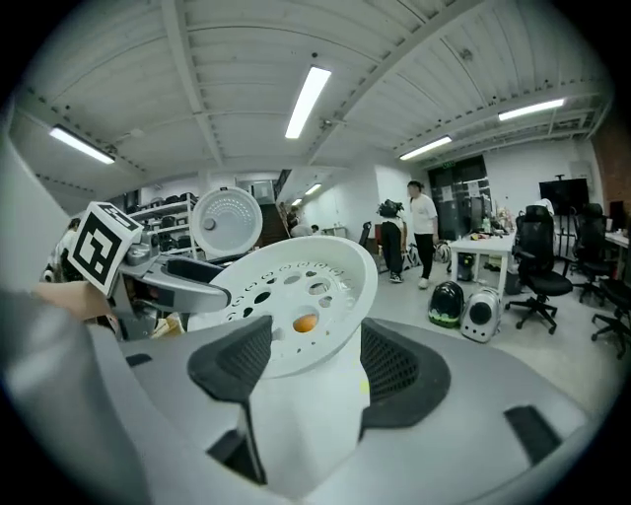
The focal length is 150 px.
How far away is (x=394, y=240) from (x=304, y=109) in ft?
7.535

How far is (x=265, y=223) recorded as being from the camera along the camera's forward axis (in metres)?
6.708

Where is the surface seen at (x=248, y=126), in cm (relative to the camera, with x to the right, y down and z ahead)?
(-109.1, -200.1, 196.7)

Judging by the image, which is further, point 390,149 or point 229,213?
point 390,149

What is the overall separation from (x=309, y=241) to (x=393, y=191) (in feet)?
12.967

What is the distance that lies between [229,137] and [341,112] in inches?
77.80

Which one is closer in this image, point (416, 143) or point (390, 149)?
point (416, 143)

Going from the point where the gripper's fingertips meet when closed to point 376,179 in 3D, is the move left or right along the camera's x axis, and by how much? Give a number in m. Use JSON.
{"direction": "right", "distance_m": 1.435}

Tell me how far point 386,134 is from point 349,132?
84.6 cm

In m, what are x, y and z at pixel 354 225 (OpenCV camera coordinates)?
(1.131, -0.610, 4.120)

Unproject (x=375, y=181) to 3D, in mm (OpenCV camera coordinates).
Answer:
(1415, -1515, 3182)

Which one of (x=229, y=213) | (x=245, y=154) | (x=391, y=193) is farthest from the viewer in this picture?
(x=391, y=193)

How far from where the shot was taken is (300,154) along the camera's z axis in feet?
10.604

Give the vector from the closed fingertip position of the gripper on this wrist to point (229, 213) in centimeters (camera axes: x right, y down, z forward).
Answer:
(-31.4, -17.8, 40.4)

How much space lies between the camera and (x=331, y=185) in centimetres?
484.9

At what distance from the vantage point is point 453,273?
119.1cm

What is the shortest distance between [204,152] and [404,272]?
473.2cm

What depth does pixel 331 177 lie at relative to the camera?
4754mm

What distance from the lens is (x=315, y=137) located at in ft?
8.572

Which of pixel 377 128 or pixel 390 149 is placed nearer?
pixel 377 128

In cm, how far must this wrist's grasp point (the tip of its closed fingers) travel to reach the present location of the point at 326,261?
7.3

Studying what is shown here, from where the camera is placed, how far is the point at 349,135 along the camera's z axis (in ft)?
8.542

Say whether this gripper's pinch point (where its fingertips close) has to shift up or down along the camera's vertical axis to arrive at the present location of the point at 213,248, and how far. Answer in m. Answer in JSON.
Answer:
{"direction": "up", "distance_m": 0.049}

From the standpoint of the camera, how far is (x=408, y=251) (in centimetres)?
318.9

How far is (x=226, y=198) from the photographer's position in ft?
1.650

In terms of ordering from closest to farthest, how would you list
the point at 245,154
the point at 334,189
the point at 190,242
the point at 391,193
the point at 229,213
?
the point at 229,213, the point at 190,242, the point at 245,154, the point at 391,193, the point at 334,189

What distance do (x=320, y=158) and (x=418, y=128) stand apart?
238.3cm
